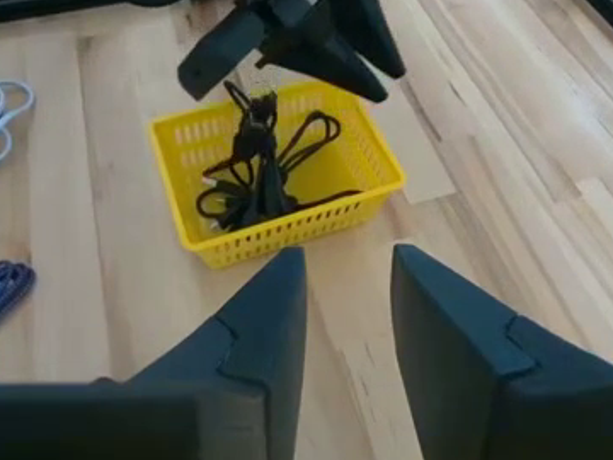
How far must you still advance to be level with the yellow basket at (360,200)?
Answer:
23.7 cm
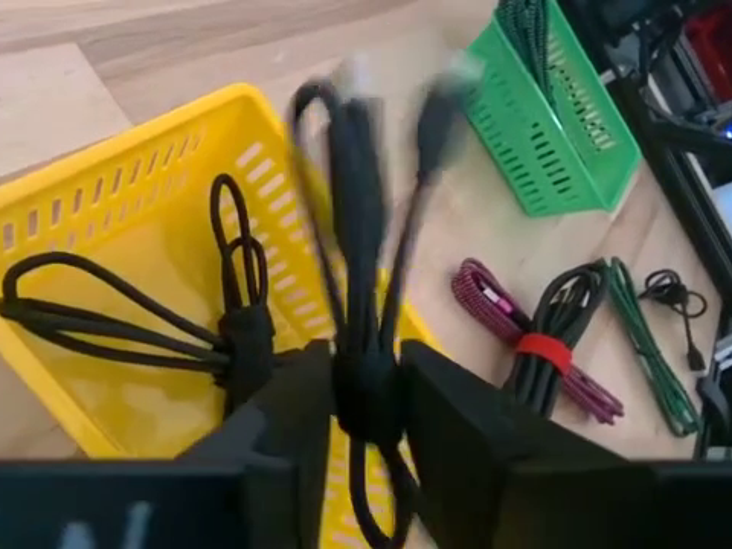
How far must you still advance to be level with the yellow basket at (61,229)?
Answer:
4.8 cm
